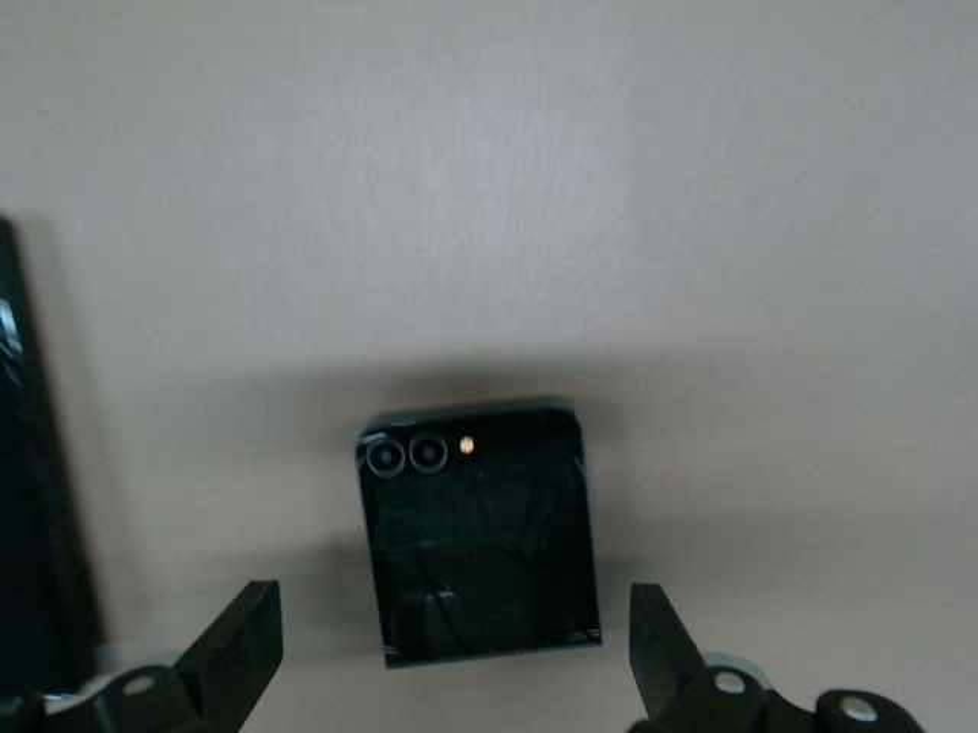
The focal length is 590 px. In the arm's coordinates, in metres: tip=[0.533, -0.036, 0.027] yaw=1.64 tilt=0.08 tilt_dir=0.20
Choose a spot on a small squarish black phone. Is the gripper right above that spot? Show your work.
Small squarish black phone: at (474, 535)
Spot straight below the gripper: (459, 565)
Offset right in the picture ≈ 0.005 m
Offset up in the picture ≈ 0.010 m
Picture right, in the arm's axes = (cos(yaw), sin(yaw)) = (cos(1.64), sin(1.64)) = (-0.069, 0.998)
Picture up, in the arm's axes = (-sin(yaw), cos(yaw)) = (-0.998, -0.069)
Move = offset right * picture right + offset up * picture up = 0.005 * (-0.069, 0.998) + 0.010 * (-0.998, -0.069) = (-0.010, 0.004) m
Goal = tip + move = (0.533, -0.036) + (-0.010, 0.004) = (0.523, -0.032) m
Length of the move = sqrt((-0.010)^2 + 0.004^2) = 0.011 m
Lined up (within 0.02 m)? 0.011 < 0.02, so yes
